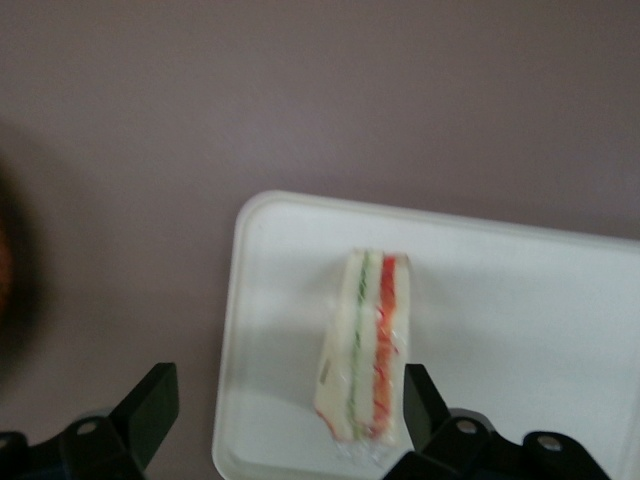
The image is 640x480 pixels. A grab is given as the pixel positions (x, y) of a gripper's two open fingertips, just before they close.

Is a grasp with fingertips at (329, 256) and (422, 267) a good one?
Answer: No

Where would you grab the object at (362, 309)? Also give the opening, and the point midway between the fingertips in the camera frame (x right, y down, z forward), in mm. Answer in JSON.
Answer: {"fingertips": [[316, 334], [415, 351]], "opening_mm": 76, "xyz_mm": [32, 74, 291]}

